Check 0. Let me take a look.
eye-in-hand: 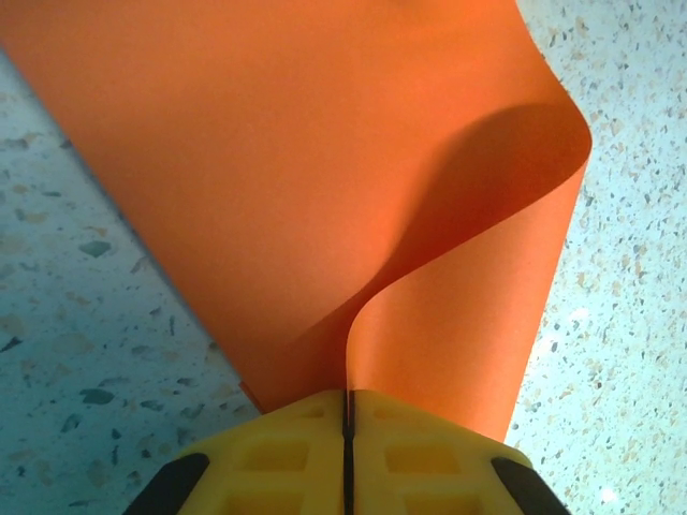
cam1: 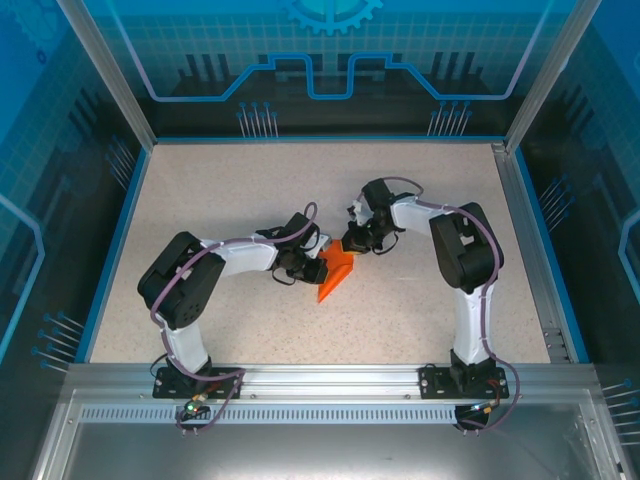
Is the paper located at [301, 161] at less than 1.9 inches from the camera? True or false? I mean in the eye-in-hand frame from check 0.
false
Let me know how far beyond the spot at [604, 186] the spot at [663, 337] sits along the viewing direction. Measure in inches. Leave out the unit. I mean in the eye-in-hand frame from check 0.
0.9
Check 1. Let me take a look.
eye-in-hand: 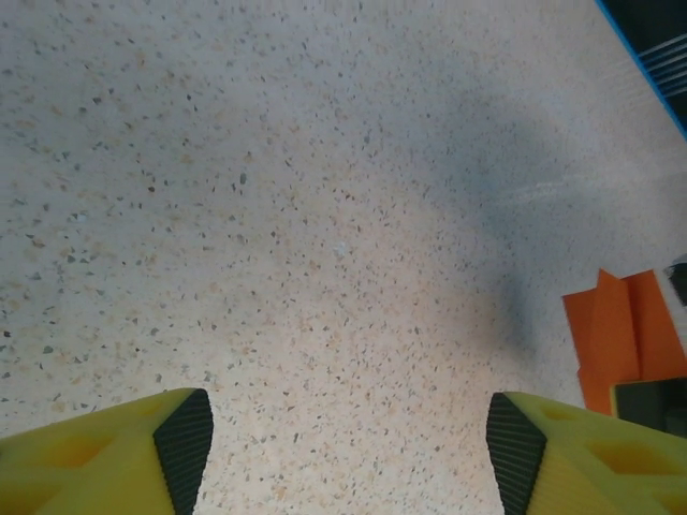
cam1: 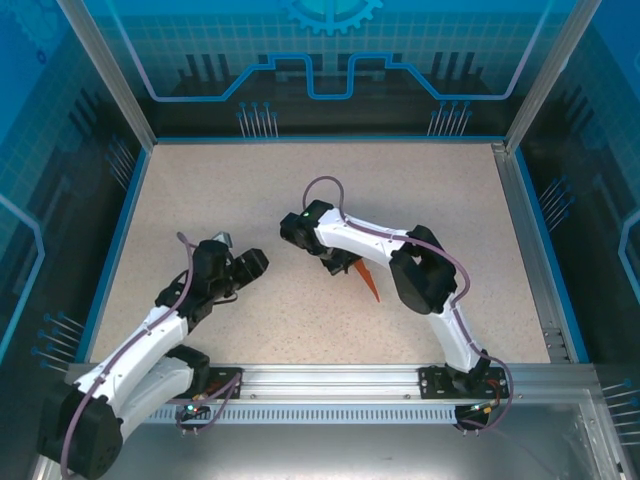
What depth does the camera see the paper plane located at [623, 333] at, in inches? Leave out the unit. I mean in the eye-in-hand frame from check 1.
9.9
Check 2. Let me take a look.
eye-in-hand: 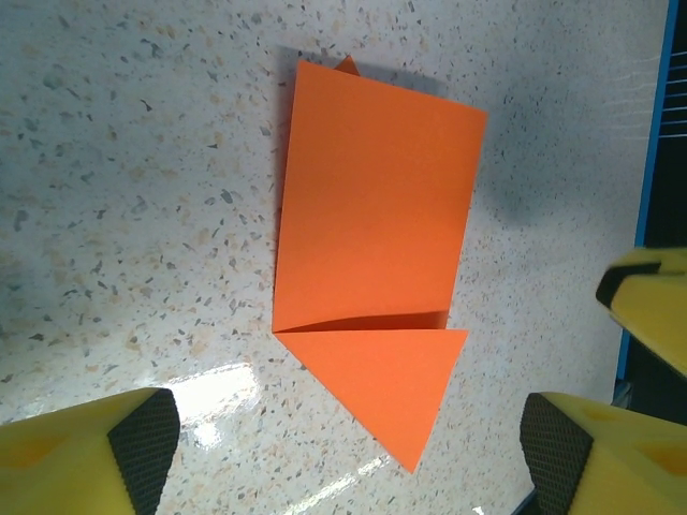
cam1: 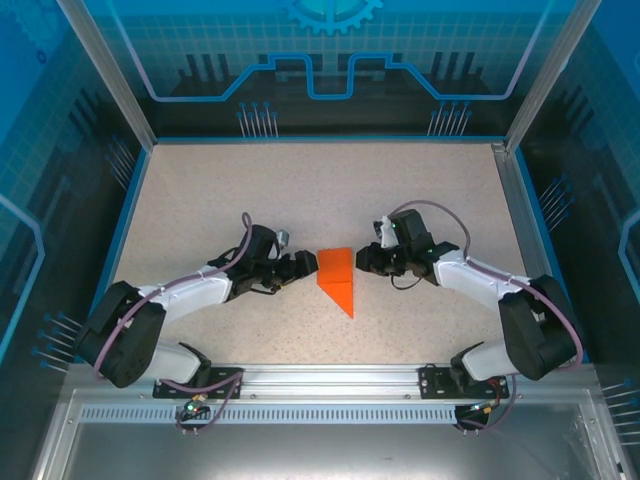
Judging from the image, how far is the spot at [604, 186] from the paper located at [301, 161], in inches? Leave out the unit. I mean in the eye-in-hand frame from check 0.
3.6
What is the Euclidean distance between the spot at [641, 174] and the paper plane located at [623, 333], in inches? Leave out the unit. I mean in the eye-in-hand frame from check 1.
15.3
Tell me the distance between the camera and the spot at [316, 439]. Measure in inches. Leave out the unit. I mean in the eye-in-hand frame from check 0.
2.7
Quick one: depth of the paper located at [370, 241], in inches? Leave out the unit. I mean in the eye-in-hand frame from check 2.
6.7
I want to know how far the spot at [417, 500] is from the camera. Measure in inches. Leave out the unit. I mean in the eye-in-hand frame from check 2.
9.5
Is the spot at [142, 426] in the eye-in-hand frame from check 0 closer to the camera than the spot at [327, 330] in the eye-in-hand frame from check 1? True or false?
true
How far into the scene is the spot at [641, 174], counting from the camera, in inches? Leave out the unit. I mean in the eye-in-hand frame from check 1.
21.1
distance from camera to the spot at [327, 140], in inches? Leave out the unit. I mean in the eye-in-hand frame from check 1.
9.0
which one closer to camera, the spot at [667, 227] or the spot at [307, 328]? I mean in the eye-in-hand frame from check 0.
spot at [307, 328]
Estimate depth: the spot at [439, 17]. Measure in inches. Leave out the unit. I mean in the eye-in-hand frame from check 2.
7.8
